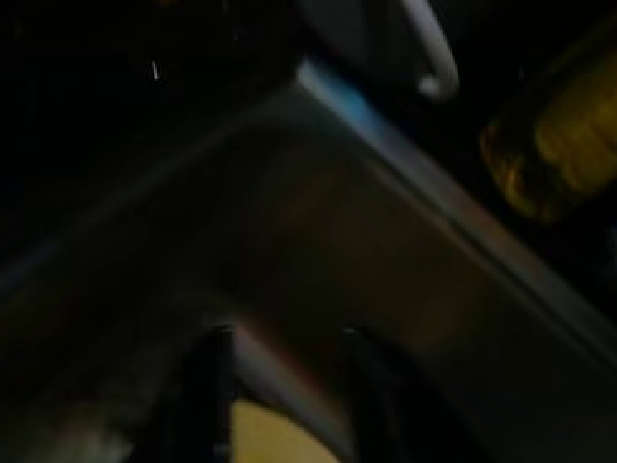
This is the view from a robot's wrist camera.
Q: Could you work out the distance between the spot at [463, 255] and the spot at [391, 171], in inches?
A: 2.6 in
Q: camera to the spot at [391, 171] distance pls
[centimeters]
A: 40.5 cm
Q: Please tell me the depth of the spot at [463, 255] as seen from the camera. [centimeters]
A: 41.2 cm
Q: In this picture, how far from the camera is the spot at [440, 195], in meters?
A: 0.410 m
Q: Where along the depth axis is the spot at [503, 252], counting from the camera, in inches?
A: 16.3 in
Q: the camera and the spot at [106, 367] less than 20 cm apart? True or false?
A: False
